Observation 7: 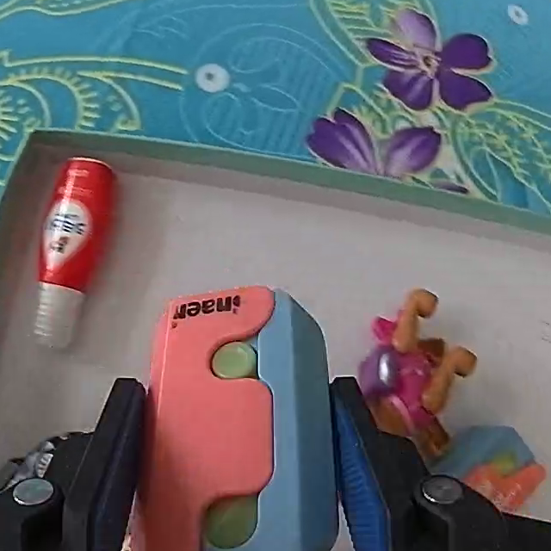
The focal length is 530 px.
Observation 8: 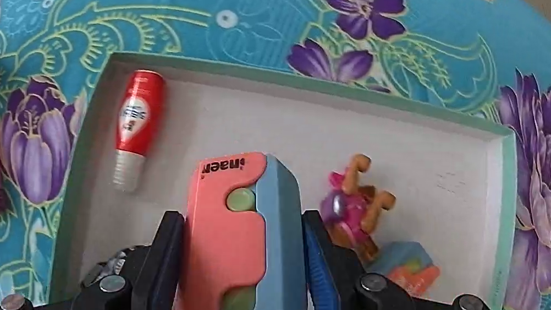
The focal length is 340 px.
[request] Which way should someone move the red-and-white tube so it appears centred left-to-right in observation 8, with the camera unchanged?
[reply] right
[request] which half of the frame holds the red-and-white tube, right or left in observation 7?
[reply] left
